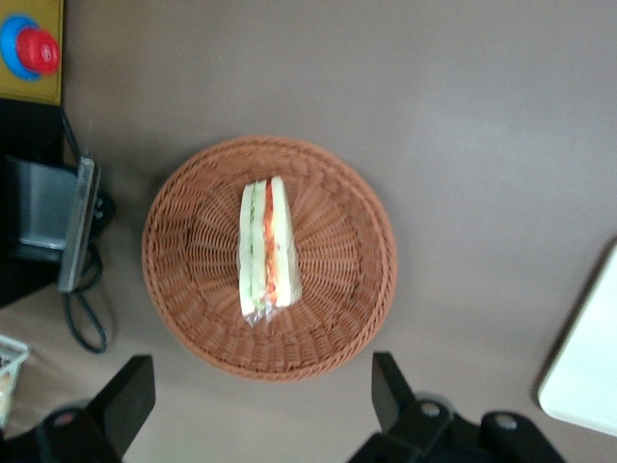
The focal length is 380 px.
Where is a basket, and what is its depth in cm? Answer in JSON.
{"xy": [193, 289], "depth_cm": 48.4}
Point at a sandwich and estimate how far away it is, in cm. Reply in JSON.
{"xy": [268, 245], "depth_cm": 38.0}
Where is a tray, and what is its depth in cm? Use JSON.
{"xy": [583, 376], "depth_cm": 48.6}
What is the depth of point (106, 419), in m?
0.110
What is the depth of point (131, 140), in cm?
45.4
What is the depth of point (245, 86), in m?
0.431
